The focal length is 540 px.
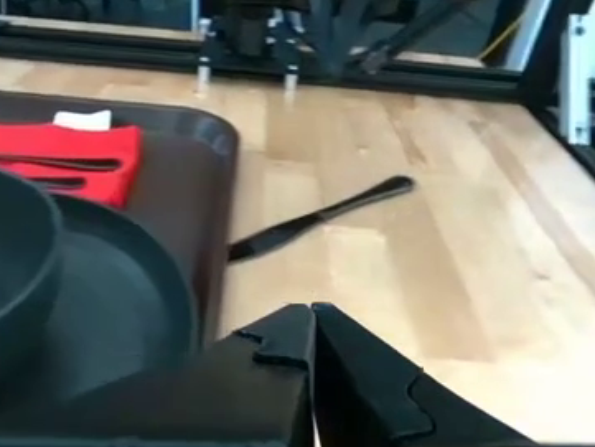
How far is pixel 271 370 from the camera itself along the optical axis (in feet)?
0.238

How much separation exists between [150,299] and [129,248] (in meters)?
0.042

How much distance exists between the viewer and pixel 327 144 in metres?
0.546

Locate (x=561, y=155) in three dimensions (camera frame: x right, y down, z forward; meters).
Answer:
(0.281, -0.072, 0.605)

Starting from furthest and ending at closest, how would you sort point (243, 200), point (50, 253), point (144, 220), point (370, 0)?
point (243, 200) → point (144, 220) → point (370, 0) → point (50, 253)

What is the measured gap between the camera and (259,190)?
456 mm

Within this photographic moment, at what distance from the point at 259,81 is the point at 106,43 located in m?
0.206

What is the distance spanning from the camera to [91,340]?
11.09 inches

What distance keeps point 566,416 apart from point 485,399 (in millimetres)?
44

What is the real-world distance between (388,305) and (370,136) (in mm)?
264

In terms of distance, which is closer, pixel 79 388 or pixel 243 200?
pixel 79 388

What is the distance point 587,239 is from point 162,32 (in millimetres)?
592

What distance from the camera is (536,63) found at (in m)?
0.692

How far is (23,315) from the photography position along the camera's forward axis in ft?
0.677

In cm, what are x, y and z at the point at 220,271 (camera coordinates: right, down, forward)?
(-5.0, 3.0, 33.4)

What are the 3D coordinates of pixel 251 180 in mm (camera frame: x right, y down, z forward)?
(-42, -38, 470)

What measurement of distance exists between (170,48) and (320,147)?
0.915 ft

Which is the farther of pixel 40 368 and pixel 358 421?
pixel 40 368

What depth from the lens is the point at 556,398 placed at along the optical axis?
31.6 cm

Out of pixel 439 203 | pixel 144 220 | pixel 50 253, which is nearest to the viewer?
pixel 50 253

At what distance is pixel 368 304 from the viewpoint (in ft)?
1.173

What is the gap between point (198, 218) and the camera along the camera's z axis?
40.4 cm

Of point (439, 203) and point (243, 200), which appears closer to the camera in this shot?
point (243, 200)
